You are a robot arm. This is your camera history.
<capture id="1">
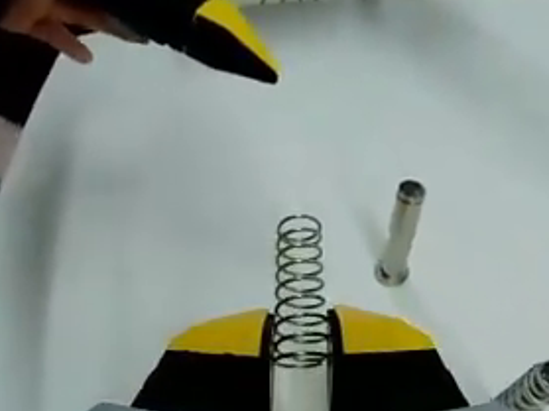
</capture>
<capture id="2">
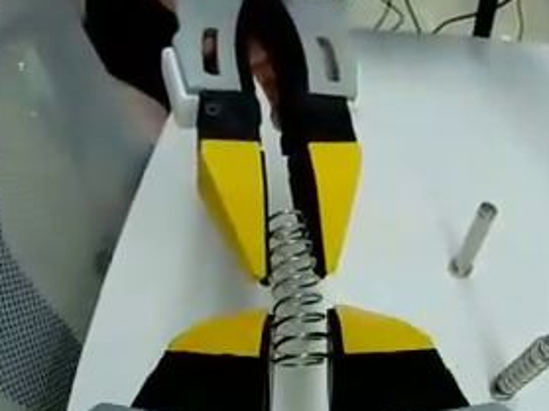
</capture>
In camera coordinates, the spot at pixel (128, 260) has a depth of 26.8 cm.
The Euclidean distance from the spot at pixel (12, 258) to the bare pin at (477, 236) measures 28.1 cm.
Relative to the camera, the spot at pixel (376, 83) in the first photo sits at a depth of 33.4 cm.
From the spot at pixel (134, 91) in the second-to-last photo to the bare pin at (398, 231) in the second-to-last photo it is 27.1 cm.
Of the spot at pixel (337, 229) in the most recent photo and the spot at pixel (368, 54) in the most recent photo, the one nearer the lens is the spot at pixel (337, 229) in the most recent photo.
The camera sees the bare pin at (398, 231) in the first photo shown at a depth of 17.3 cm.
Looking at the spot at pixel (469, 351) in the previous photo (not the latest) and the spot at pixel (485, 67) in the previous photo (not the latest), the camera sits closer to the spot at pixel (469, 351) in the previous photo (not the latest).
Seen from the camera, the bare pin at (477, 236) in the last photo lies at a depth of 23.1 cm.
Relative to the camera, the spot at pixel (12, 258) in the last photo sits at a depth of 21.9 cm.
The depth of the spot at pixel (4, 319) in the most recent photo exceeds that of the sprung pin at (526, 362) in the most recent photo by 3.3 cm.
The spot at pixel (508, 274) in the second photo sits 25.3 cm from the camera.
